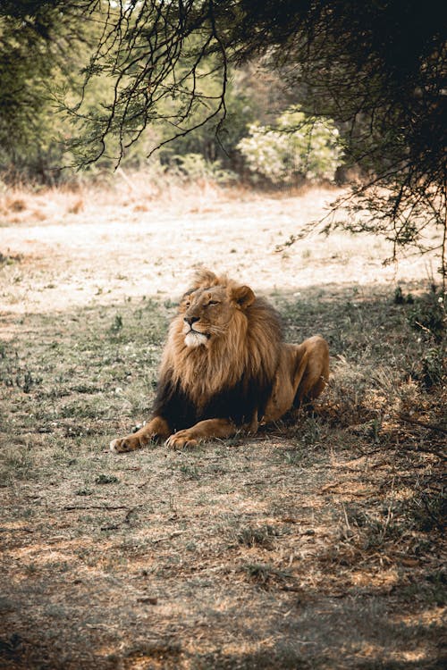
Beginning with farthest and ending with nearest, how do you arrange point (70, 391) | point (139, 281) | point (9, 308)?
point (139, 281)
point (9, 308)
point (70, 391)

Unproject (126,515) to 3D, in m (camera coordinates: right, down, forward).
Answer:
(-0.61, 1.14, 9.32)

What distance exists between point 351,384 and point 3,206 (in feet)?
116

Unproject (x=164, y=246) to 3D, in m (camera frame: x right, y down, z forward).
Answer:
(-1.44, -2.19, 36.34)

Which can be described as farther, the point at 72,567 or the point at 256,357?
the point at 256,357

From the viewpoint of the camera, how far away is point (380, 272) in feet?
93.0

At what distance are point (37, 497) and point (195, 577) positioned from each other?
269 cm

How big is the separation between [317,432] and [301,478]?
1.68m

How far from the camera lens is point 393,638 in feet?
20.5

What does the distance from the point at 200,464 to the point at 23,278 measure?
61.8 ft

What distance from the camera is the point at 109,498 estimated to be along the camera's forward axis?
32.4 feet

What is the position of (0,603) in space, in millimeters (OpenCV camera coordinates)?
(-1068, 1286, 7059)

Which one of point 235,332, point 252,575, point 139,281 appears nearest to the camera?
point 252,575

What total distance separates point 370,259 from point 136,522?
21739mm

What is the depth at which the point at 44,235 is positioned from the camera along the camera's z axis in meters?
39.9

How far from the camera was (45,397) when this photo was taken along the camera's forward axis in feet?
49.7

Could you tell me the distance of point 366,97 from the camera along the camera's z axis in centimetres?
1123

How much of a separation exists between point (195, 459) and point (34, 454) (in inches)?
55.3

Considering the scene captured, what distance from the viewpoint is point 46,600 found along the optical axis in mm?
7141

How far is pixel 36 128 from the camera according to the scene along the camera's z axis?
112 ft

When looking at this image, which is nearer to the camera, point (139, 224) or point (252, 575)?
point (252, 575)

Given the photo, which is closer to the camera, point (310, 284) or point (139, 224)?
point (310, 284)

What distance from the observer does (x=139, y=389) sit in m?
15.6
